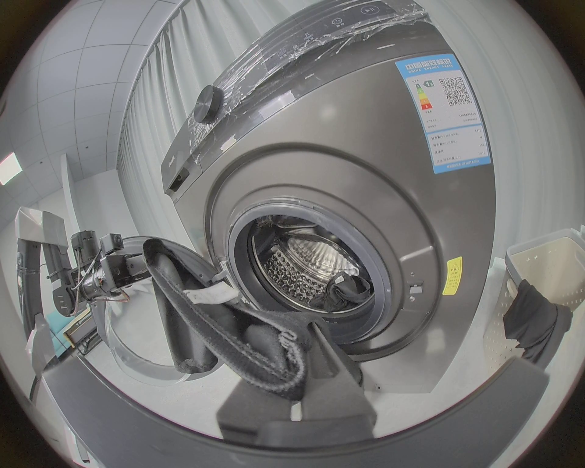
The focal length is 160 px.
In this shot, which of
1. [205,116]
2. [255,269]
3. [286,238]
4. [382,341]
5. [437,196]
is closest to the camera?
[437,196]

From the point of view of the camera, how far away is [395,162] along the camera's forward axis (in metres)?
0.129

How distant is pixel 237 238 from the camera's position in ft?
0.972

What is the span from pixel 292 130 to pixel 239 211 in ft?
0.532

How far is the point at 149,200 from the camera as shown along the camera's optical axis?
1705 millimetres

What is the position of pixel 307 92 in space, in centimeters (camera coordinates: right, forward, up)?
(1.5, 13.1, 14.6)

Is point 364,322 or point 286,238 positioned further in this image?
point 286,238

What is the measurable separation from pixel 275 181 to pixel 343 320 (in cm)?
33.9

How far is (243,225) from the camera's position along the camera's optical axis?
26.8cm

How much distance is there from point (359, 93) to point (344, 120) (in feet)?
0.101

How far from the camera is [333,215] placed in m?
0.189

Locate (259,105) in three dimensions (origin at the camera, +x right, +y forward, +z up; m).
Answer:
(-0.041, 0.157, 0.155)

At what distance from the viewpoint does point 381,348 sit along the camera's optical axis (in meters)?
0.247

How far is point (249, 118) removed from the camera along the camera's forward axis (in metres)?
0.171

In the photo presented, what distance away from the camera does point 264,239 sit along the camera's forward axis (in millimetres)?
570

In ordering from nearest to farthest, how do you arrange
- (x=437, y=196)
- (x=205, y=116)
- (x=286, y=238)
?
(x=437, y=196)
(x=205, y=116)
(x=286, y=238)

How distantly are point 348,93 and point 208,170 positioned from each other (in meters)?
0.239

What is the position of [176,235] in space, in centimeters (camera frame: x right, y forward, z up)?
(-136.1, 159.4, -3.0)

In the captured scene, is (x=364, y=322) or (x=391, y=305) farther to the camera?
(x=364, y=322)

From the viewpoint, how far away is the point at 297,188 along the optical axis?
20.0 centimetres

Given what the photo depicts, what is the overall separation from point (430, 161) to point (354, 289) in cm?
31.0

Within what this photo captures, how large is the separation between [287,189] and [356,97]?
0.135m

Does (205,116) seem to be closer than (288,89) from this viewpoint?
No
